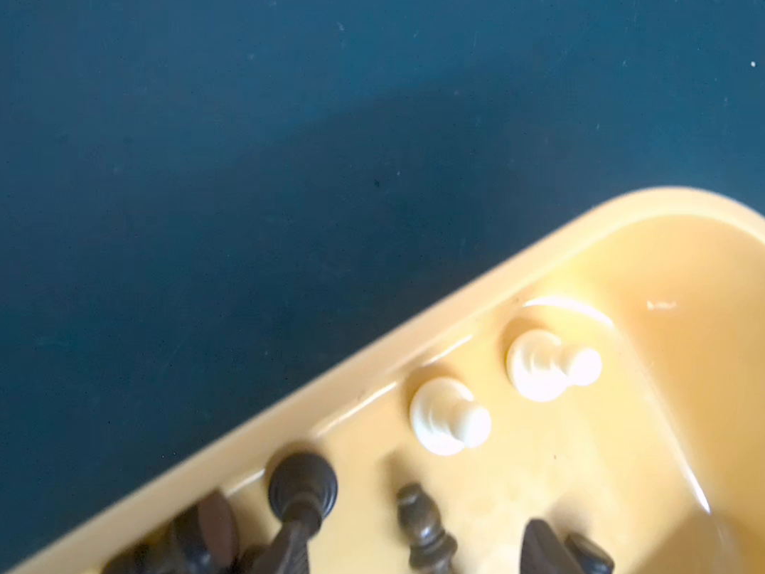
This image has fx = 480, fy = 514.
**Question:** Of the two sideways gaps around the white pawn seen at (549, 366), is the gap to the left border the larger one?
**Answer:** yes

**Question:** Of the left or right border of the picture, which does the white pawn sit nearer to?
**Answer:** right

